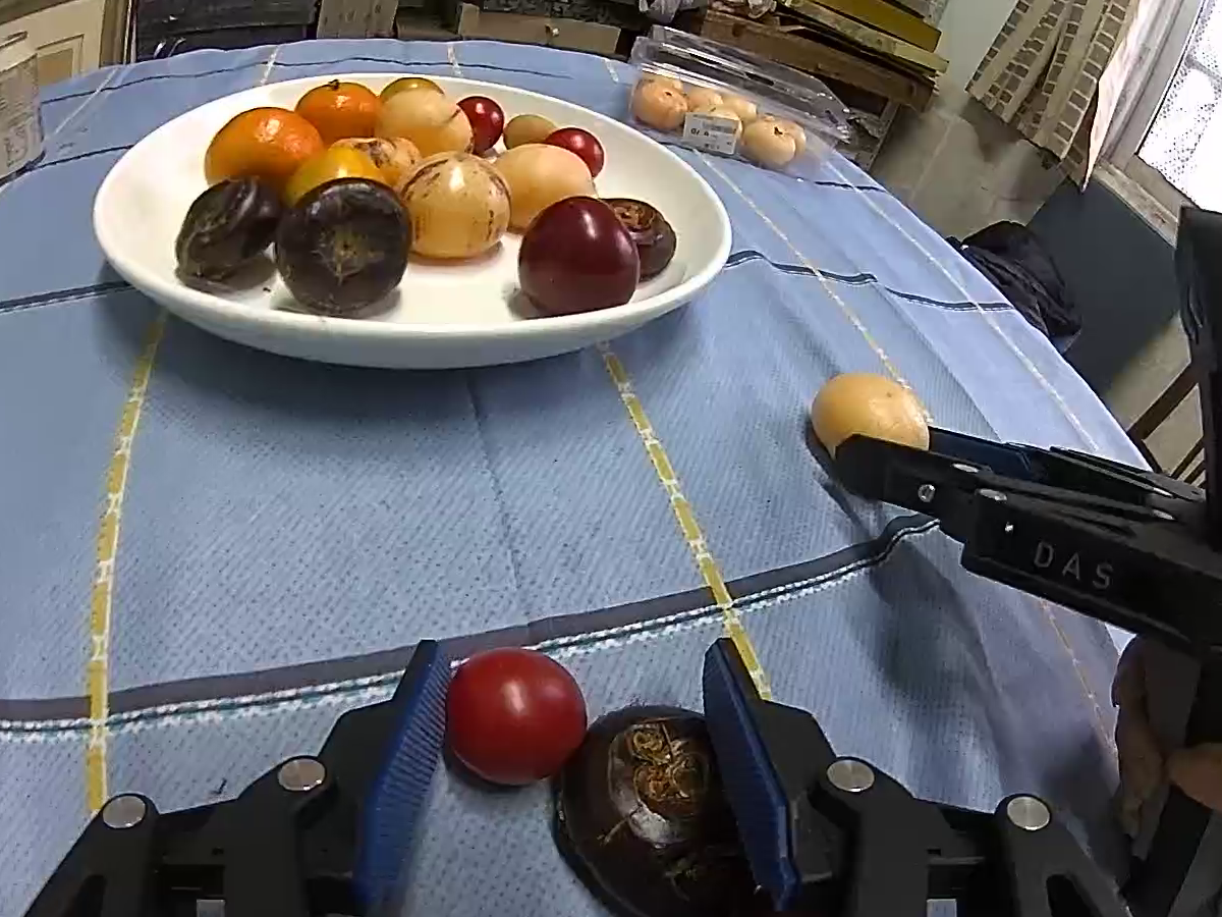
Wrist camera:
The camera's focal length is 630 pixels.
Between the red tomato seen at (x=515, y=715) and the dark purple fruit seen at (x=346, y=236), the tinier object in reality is the red tomato.
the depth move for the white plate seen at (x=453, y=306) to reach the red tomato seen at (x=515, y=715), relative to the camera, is closer
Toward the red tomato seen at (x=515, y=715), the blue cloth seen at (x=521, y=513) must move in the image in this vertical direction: down.
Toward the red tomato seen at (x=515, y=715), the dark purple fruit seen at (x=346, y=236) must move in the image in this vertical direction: down.
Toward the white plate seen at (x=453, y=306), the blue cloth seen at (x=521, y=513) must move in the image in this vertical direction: up.
